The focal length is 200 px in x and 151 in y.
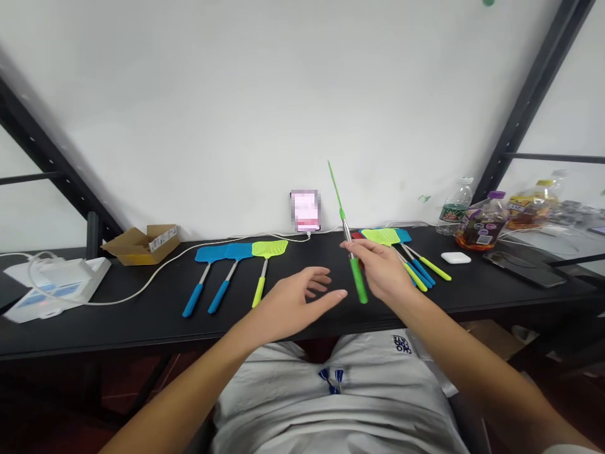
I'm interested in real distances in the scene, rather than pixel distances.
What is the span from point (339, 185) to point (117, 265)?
0.688 metres

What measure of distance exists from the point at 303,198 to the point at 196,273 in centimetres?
37.1

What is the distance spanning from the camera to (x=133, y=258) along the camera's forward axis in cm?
57.0

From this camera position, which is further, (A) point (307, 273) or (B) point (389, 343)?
(B) point (389, 343)

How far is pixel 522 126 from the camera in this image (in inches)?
18.30

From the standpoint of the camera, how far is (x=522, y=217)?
56.3cm

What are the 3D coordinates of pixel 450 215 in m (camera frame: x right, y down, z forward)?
(0.444, -0.045, 0.559)

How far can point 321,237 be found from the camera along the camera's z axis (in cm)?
65.8

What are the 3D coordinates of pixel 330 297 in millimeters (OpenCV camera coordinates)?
(36, 116, 248)

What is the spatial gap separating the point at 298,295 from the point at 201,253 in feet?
1.502

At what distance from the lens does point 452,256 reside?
0.460 meters

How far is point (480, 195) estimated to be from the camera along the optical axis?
60.1cm

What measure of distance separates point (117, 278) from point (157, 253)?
0.104 metres

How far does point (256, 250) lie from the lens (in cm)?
58.8

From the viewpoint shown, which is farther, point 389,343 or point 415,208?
point 415,208

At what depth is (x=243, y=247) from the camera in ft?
2.019

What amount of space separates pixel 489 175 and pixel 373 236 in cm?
43.8

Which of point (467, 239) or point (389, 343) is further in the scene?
point (467, 239)

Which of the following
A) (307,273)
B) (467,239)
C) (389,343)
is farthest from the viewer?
(467,239)

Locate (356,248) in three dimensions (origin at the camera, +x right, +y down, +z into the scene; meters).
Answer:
(0.082, 0.042, 0.295)

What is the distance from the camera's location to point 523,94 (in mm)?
435

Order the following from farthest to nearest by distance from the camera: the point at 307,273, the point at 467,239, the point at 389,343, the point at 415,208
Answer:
the point at 415,208, the point at 467,239, the point at 389,343, the point at 307,273

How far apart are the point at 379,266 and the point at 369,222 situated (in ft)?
1.473
